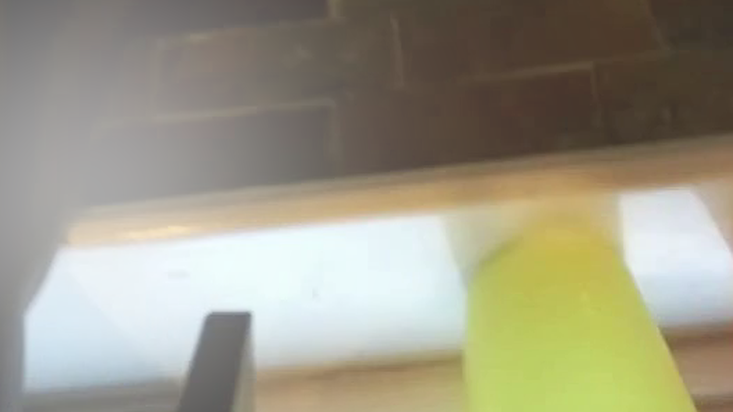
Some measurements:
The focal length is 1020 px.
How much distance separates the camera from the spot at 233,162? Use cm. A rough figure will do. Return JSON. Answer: {"estimate_cm": 38}
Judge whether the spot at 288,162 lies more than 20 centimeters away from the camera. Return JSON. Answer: {"estimate": true}
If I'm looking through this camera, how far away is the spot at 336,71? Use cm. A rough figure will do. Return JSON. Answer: {"estimate_cm": 40}
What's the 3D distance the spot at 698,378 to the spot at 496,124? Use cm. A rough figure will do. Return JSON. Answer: {"estimate_cm": 12}
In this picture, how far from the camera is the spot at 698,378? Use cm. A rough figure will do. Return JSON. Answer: {"estimate_cm": 38}
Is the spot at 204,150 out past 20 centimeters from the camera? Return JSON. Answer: {"estimate": true}
